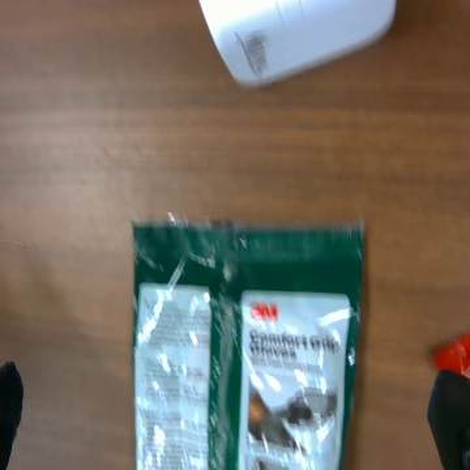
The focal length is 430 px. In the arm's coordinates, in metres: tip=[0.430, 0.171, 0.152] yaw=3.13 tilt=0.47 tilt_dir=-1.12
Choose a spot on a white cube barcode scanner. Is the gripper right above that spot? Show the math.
White cube barcode scanner: at (277, 37)
Spot straight below the gripper: (284, 292)
Error right in the image ≈ -0.001 m
Error up in the image ≈ 0.130 m
Image right, in the arm's axes = (cos(yaw), sin(yaw)) = (cos(3.13), sin(3.13)) = (-1.000, 0.012)
Image up, in the arm's axes = (-sin(yaw), cos(yaw)) = (-0.012, -1.000)
Move = error right × image right + error up × image up = -0.001 × (-1.000, 0.012) + 0.130 × (-0.012, -1.000) = (-0.001, -0.130) m
Goal = tip + move = (0.430, 0.171) + (-0.001, -0.130) = (0.429, 0.041) m
Distance to move = √((-0.001)² + (-0.130)²) = 0.130 m
Lined up (within 0.02 m)? 0.130 ≥ 0.02, so no
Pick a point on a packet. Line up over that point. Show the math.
Packet: at (248, 291)
Spot straight below the gripper: (284, 292)
Error right in the image ≈ -0.021 m
Error up in the image ≈ 0.000 m
Image right, in the arm's axes = (cos(yaw), sin(yaw)) = (cos(3.13), sin(3.13)) = (-1.000, 0.012)
Image up, in the arm's axes = (-sin(yaw), cos(yaw)) = (-0.012, -1.000)
Move = error right × image right + error up × image up = -0.021 × (-1.000, 0.012) + 0.000 × (-0.012, -1.000) = (0.021, 0.000) m
Goal = tip + move = (0.430, 0.171) + (0.021, 0.000) = (0.451, 0.171) m
Distance to move = √(0.021² + 0.000²) = 0.021 m
Already lined up (within 0.02 m)? 0.021 ≥ 0.02, so no
